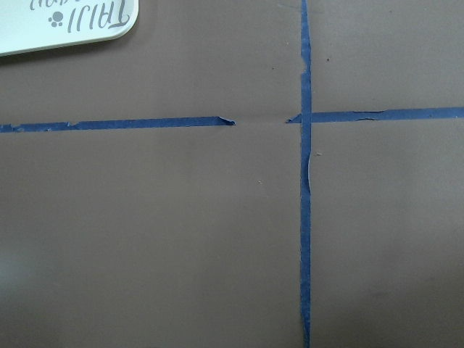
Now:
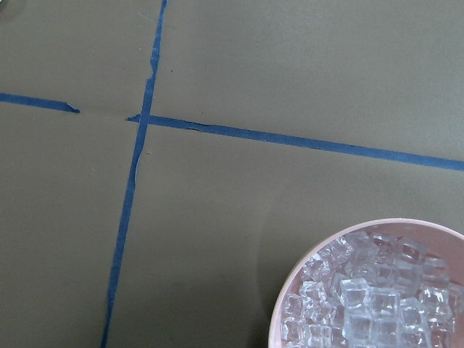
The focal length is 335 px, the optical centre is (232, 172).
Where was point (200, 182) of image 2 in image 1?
[385, 177]
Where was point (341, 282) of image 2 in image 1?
out of view
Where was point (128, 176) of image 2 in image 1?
[300, 183]
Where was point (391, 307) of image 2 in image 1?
out of view
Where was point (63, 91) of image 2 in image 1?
[212, 105]
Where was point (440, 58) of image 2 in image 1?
out of view
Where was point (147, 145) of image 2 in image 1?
[315, 146]
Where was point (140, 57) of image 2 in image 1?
[289, 52]
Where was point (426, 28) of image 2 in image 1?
out of view
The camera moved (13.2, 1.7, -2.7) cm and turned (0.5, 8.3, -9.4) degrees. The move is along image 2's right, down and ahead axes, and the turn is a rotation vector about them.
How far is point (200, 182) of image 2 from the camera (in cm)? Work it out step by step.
Same point in image 1: (385, 177)
Lens distortion: small
Without the rotation = (385, 177) rotated by (-0.5, -8.3, 9.4) degrees = (327, 199)
Disparity in x = 327 − 200 = 127 px
Pixels from centre = 327 − 232 = 95 px
Depth = (focal length × move right − pixels from centre × move ahead) ÷ disparity = (335 × 13.2 − 95 × (-2.7)) ÷ 127 = (4422 − (-256.5)) ÷ 127 = 4678.5 ÷ 127 = 36.8 cm
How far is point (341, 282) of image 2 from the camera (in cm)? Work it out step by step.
Same point in image 1: out of view, so can't triangulate
Depth by eye ≈ 30.3 cm
